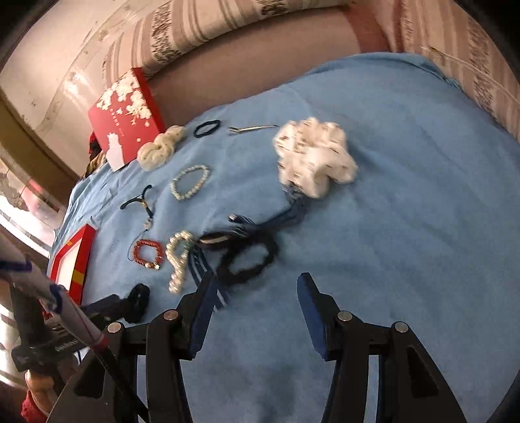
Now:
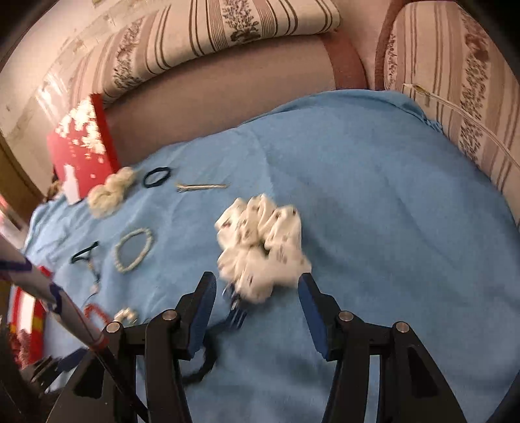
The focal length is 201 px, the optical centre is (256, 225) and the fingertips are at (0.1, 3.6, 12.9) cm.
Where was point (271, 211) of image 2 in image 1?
[320, 125]
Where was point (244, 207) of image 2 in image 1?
[296, 125]
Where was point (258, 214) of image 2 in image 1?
[310, 127]
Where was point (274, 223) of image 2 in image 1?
[323, 133]
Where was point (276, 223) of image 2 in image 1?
[325, 132]
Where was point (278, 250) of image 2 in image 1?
[330, 147]
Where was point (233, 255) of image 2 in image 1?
[292, 158]
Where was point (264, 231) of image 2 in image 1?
[316, 138]
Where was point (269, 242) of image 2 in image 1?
[322, 145]
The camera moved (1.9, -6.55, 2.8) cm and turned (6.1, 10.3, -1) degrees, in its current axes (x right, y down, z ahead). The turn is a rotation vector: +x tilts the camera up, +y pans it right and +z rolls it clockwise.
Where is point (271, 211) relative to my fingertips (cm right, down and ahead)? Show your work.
Same point in image 1: (320, 125)
Lens distortion: too large to triangulate
Depth ~ 16.0 cm
Right of the camera = (x - centre x) * depth / focal length = (271 - 256) * 16.0 / 201 = 1.2 cm
Down from the camera = (y - centre y) * depth / focal length = (211 - 225) * 16.0 / 201 = -1.1 cm
From the fingertips = (right, down, depth) - fingertips = (1.2, -1.1, 16.0) - (0.1, 3.6, 12.9) = (1.1, -4.7, 3.1) cm
Between the fingers? no
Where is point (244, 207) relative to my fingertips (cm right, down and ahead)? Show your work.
Same point in image 1: (296, 125)
Lens distortion: too large to triangulate
Depth ~ 16.8 cm
Right of the camera = (x - centre x) * depth / focal length = (244 - 256) * 16.8 / 201 = -1.0 cm
Down from the camera = (y - centre y) * depth / focal length = (207 - 225) * 16.8 / 201 = -1.5 cm
From the fingertips = (right, down, depth) - fingertips = (-1.0, -1.5, 16.8) - (0.1, 3.6, 12.9) = (-1.1, -5.1, 3.9) cm
Between the fingers? no
